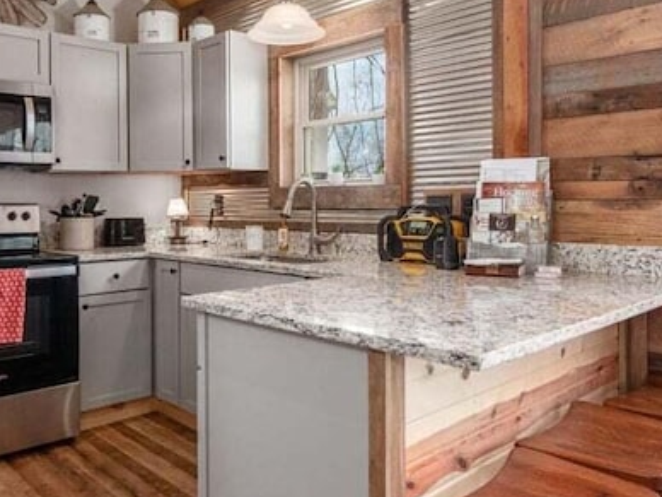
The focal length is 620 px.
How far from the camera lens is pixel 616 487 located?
1319mm

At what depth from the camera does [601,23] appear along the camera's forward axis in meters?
2.31

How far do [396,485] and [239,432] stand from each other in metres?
0.49

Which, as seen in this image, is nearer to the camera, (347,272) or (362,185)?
(347,272)

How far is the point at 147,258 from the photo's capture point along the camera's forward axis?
3.47m

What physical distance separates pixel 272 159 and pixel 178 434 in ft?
5.30

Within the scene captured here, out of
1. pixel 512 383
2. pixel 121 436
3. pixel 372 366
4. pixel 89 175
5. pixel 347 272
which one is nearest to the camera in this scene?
pixel 372 366

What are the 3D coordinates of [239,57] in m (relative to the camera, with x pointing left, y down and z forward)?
(0.53, -1.10, 3.50)

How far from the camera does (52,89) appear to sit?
3184 millimetres

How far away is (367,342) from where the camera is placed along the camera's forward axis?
1277 millimetres

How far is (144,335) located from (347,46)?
6.39 feet

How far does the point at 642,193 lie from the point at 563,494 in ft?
4.28

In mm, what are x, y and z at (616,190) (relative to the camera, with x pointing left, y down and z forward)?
(-988, -207, 2310)

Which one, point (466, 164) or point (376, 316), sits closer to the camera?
point (376, 316)

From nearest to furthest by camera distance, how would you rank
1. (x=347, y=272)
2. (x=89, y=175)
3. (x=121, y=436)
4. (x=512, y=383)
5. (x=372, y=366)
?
(x=372, y=366) → (x=512, y=383) → (x=347, y=272) → (x=121, y=436) → (x=89, y=175)

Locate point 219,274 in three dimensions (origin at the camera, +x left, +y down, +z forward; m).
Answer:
(0.56, 0.13, 3.05)

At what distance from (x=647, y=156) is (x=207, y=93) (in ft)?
7.55

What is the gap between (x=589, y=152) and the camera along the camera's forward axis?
2.37 meters

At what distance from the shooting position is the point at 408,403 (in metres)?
1.35

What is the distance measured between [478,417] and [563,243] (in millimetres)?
1103

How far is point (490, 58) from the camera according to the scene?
8.77ft

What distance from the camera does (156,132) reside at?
365cm

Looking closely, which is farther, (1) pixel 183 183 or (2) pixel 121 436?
(1) pixel 183 183
